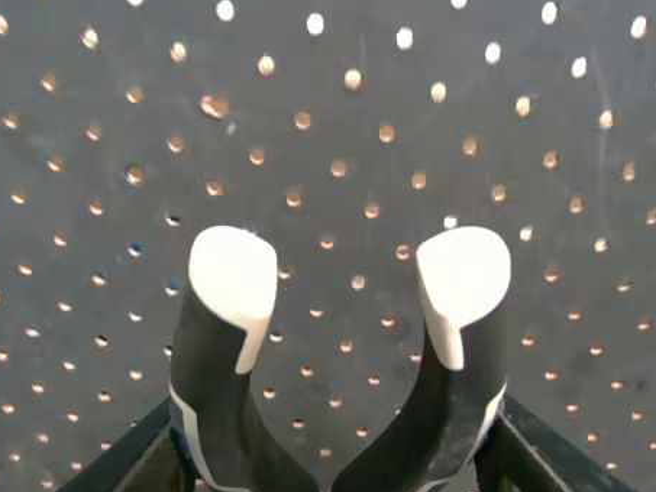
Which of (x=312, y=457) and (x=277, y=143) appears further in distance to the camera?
(x=312, y=457)

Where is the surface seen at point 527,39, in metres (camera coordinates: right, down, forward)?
(0.056, -0.058, 0.133)

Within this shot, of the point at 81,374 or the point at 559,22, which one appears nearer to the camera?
the point at 559,22

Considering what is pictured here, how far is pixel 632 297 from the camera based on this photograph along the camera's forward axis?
0.16 meters

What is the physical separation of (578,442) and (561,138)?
4.84 inches

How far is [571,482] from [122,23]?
0.486 feet

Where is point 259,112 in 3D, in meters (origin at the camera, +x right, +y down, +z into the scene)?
(-0.020, -0.040, 0.141)

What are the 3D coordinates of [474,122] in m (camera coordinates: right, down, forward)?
(0.044, -0.037, 0.141)

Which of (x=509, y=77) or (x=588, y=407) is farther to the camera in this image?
(x=588, y=407)

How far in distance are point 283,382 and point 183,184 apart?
0.08 metres

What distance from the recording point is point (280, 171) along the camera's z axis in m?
0.15

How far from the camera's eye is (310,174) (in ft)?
0.48

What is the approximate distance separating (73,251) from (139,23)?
78mm

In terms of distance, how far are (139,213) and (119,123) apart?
0.095 feet

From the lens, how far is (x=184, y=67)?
13.6cm

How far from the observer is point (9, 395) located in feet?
0.60

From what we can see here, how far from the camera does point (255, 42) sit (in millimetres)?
133

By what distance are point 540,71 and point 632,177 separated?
0.05 m

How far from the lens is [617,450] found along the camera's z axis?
18.7 centimetres

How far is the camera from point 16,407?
0.607ft

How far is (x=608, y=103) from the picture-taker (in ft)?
0.46
